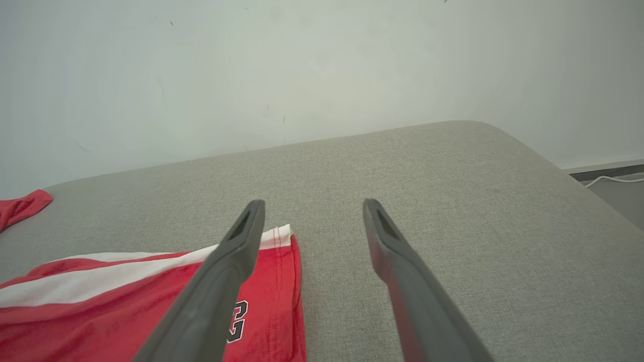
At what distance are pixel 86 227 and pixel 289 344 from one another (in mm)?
364

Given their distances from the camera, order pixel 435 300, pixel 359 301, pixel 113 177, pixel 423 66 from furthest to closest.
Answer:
pixel 423 66 > pixel 113 177 > pixel 359 301 > pixel 435 300

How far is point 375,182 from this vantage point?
13.48 inches

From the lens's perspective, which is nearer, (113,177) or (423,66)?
(113,177)

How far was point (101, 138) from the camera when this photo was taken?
0.644 meters

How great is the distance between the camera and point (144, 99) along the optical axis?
0.589m

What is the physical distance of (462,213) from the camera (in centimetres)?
28.4

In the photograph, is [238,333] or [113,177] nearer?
[238,333]

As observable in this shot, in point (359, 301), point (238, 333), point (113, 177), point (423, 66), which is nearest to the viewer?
point (238, 333)

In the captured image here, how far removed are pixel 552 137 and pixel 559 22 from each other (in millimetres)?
303

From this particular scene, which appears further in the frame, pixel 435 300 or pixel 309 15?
pixel 309 15

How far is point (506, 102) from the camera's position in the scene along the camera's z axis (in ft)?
2.009

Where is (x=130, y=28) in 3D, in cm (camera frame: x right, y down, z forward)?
(-40.6, -31.9, 50.7)

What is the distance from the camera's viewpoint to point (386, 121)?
2.087 feet

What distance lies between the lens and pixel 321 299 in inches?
8.92

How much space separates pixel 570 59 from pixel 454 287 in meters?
0.690

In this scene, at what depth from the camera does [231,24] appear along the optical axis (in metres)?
0.509

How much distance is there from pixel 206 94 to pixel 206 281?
61.6 centimetres

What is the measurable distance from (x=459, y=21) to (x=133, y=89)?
754mm

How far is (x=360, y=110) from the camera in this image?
2.031ft

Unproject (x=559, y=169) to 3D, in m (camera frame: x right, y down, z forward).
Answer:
(0.347, -0.013, 0.348)

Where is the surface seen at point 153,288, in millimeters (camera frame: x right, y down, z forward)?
(-159, 104, 229)

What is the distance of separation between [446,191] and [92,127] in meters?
0.834
